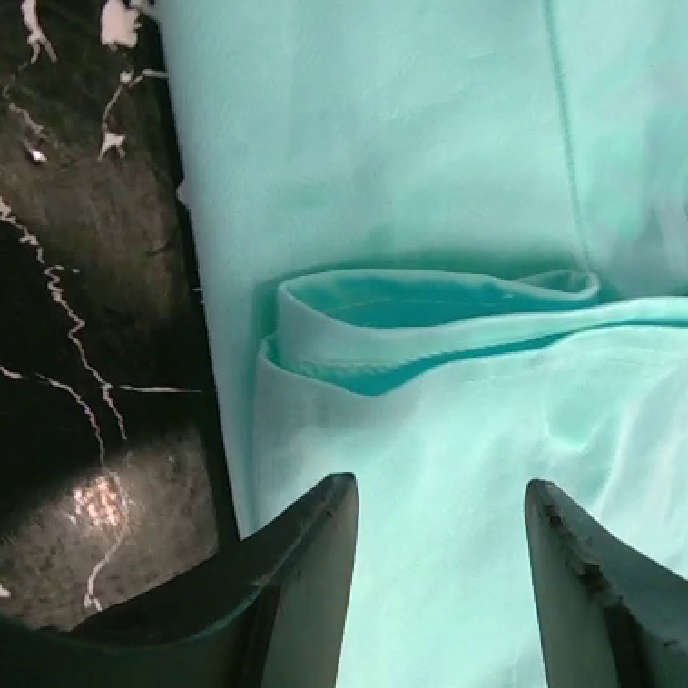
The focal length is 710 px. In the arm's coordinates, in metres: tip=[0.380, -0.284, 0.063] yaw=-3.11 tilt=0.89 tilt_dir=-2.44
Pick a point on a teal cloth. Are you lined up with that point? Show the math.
Teal cloth: at (465, 173)
Going straight down, the gripper lands at: (363, 458)
Error right in the picture ~ 0.037 m
Error up in the picture ~ 0.063 m
Picture right, in the arm's axes = (cos(yaw), sin(yaw)) = (cos(-3.11), sin(-3.11)) = (-1.000, -0.032)
Picture up, in the arm's axes = (-sin(yaw), cos(yaw)) = (0.032, -1.000)
Move = error right * picture right + error up * picture up = 0.037 * (-1.000, -0.032) + 0.063 * (0.032, -1.000) = (-0.035, -0.064) m
Goal = tip + move = (0.380, -0.284) + (-0.035, -0.064) = (0.345, -0.348) m
Distance to move = sqrt((-0.035)**2 + (-0.064)**2) = 0.073 m
Lined up (within 0.02 m)? 0.073 >= 0.02, so no
